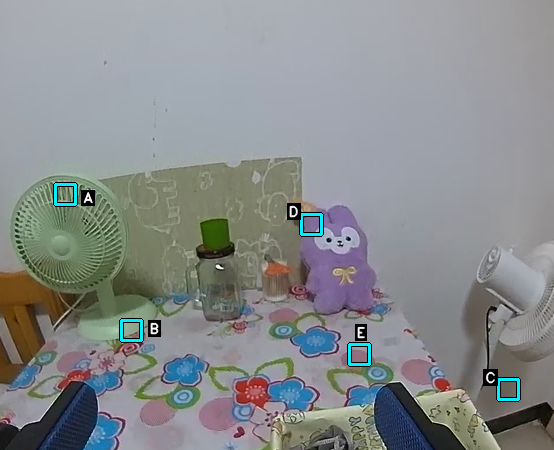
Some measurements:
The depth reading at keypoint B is 0.625 m.
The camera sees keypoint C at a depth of 0.984 m.
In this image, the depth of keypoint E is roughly 0.529 m.
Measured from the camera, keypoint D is 0.727 m away.
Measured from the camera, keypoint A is 0.496 m away.
